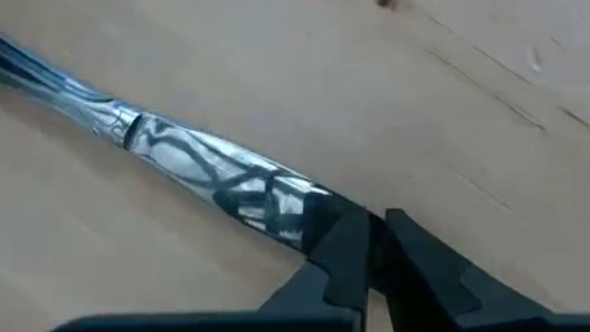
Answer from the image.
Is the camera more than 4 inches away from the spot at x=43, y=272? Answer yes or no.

Yes

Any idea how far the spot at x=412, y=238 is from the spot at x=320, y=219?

1.1 inches

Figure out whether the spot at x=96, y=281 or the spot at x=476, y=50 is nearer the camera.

The spot at x=476, y=50

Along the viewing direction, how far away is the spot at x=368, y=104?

4.2 inches

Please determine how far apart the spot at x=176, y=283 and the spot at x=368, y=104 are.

2.7 inches

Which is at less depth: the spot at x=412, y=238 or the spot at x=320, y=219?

The spot at x=412, y=238

